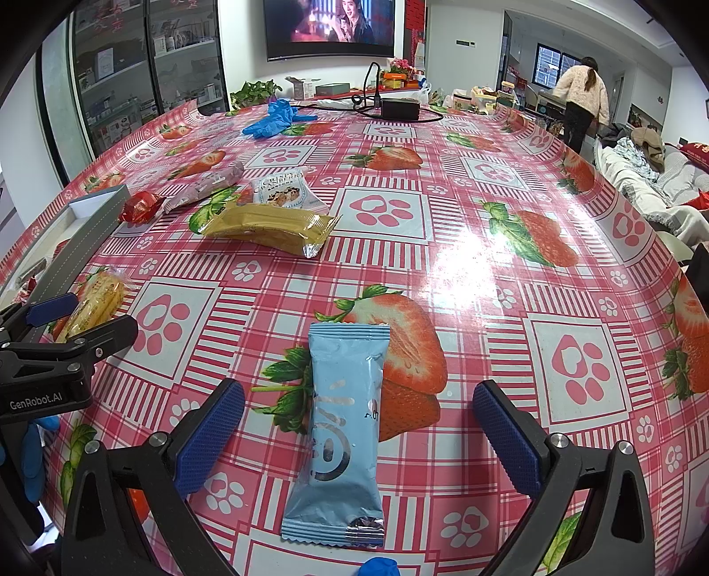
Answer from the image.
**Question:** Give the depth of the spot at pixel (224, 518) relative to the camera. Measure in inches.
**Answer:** 2.9

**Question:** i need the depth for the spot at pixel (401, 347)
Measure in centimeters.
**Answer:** 12.5

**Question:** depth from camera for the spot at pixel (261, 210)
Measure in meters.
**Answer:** 0.165

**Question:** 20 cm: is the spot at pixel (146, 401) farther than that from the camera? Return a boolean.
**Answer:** false

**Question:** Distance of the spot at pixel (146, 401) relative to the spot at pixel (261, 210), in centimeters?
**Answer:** 13.5

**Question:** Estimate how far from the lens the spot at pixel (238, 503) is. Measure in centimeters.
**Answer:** 7.8

